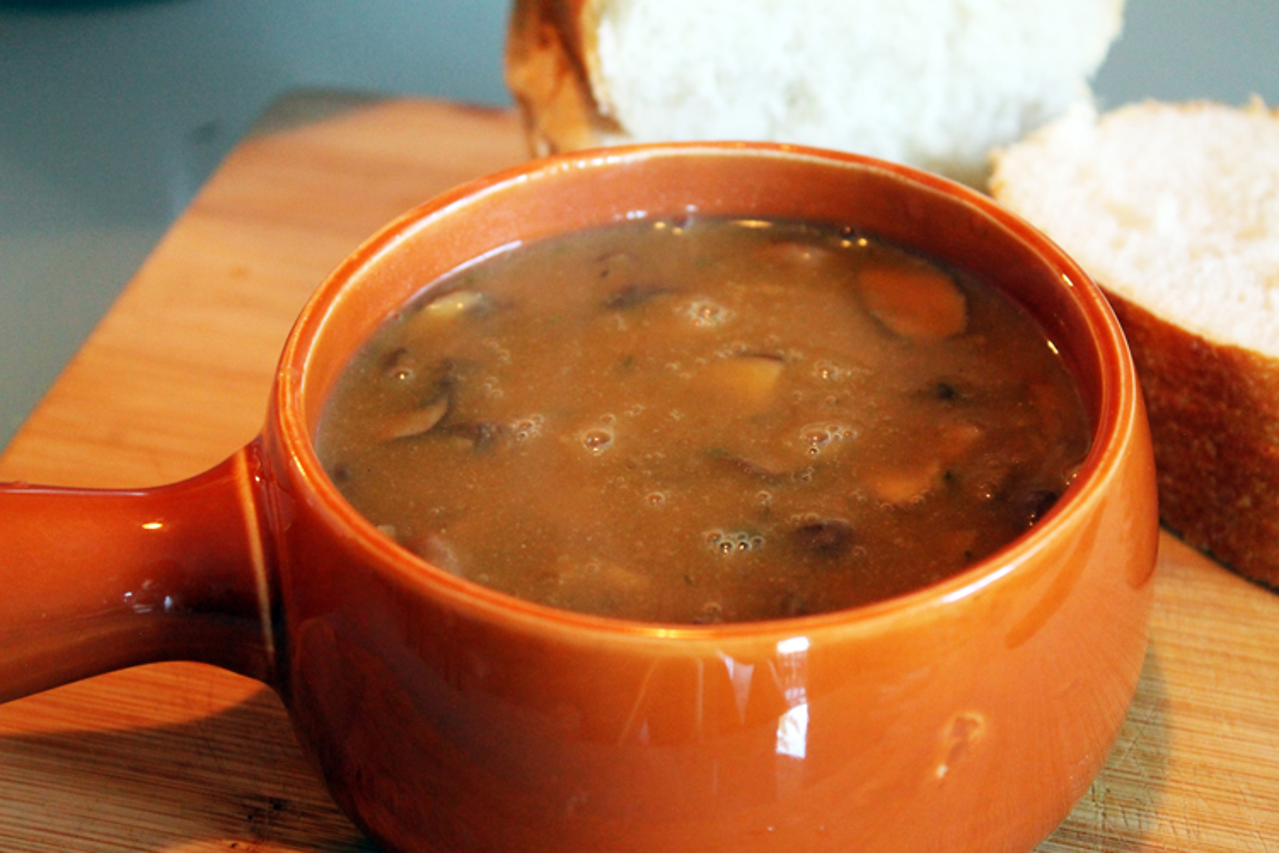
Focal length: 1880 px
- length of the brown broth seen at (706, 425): 113 mm
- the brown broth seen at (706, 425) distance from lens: 279 mm
